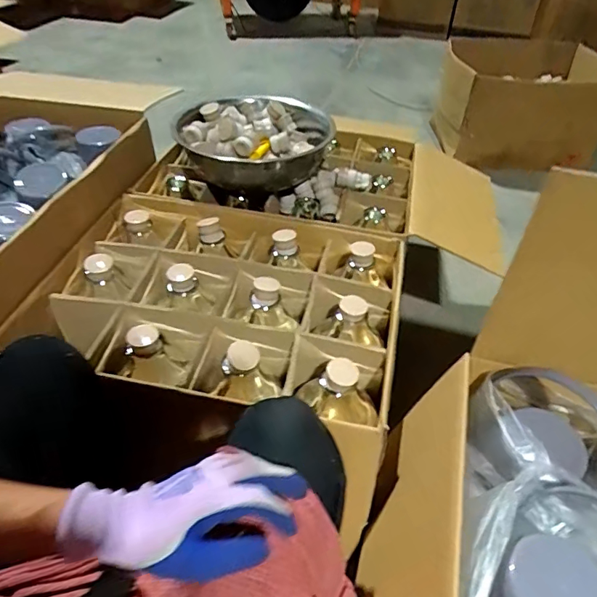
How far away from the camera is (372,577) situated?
56.2 cm

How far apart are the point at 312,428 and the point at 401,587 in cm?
18.9

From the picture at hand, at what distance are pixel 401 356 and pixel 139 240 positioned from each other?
0.631 metres

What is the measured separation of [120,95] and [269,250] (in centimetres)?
49.4

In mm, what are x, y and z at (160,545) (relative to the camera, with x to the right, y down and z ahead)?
(-98, 176, 348)

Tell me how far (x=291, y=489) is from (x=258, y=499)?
0.139 ft

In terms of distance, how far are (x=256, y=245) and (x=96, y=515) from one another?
0.590 metres

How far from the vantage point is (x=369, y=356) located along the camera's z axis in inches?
28.22

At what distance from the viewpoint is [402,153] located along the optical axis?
1.161 metres

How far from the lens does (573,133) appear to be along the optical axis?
69.99 inches

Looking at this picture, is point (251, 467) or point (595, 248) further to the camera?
point (595, 248)

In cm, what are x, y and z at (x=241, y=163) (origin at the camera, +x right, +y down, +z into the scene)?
(-10.3, -24.4, 88.8)

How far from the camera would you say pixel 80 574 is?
17.58 inches

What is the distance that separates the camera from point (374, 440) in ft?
2.007

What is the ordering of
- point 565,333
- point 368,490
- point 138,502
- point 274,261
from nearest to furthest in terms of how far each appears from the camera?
point 138,502 → point 565,333 → point 368,490 → point 274,261

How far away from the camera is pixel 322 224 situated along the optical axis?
91.2cm

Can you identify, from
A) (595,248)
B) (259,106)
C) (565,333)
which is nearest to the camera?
(595,248)

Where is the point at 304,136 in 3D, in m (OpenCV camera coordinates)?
(0.013, -0.353, 1.068)

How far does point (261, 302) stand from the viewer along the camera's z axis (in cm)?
74.8

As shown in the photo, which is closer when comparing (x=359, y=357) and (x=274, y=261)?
(x=359, y=357)

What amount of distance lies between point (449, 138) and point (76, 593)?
1.689 m

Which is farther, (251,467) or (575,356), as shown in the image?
(575,356)

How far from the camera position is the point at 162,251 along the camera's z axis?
2.694 feet
